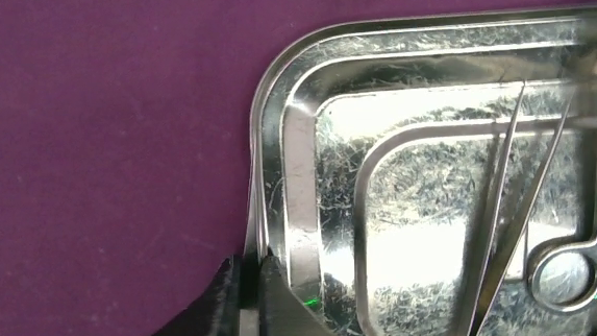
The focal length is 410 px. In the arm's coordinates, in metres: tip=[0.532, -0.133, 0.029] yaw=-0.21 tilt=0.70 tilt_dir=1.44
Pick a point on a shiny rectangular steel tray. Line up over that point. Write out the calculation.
Shiny rectangular steel tray: pixel (380, 118)
Going straight down, the gripper lands at: (255, 259)
Gap right in the image ≈ 0.044 m
Gap up in the image ≈ 0.051 m
Image right, in the arm's axes = (cos(yaw), sin(yaw)) = (cos(-0.21), sin(-0.21)) = (0.978, -0.208)
Image up, in the arm's axes = (-sin(yaw), cos(yaw)) = (0.208, 0.978)
Move = gap right × image right + gap up × image up = 0.044 × (0.978, -0.208) + 0.051 × (0.208, 0.978) = (0.054, 0.041) m
Goal = tip + move = (0.532, -0.133) + (0.054, 0.041) = (0.586, -0.092) m
Length of the move = √(0.054² + 0.041²) = 0.068 m
Lined up before moving (within 0.02 m)? 0.068 ≥ 0.02, so no
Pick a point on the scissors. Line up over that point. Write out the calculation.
Scissors: pixel (589, 254)
Going straight down, the gripper lands at: (255, 259)
Gap right in the image ≈ 0.123 m
Gap up in the image ≈ 0.003 m
Image right, in the arm's axes = (cos(yaw), sin(yaw)) = (cos(-0.21), sin(-0.21)) = (0.978, -0.208)
Image up, in the arm's axes = (-sin(yaw), cos(yaw)) = (0.208, 0.978)
Move = gap right × image right + gap up × image up = 0.123 × (0.978, -0.208) + 0.003 × (0.208, 0.978) = (0.121, -0.023) m
Goal = tip + move = (0.532, -0.133) + (0.121, -0.023) = (0.653, -0.156) m
Length of the move = √(0.121² + (-0.023)²) = 0.123 m
Lined up before moving (within 0.02 m)? 0.123 ≥ 0.02, so no
